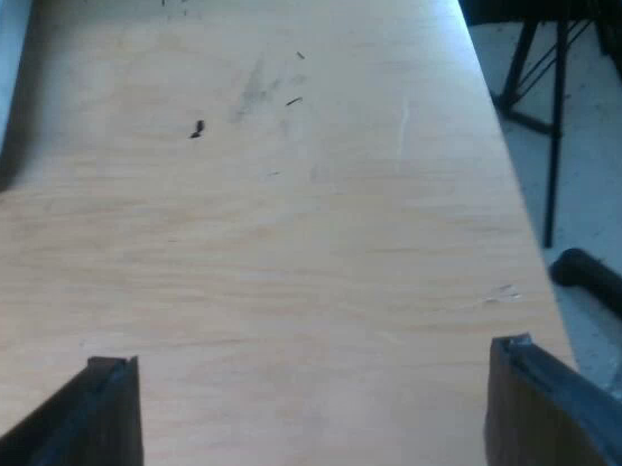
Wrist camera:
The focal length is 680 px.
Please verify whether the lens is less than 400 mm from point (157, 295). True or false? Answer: true
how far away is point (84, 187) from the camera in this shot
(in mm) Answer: 356
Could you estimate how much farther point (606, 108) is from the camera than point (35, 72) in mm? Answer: 979
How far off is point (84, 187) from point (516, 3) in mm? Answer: 1346
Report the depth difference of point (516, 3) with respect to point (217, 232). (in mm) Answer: 1150
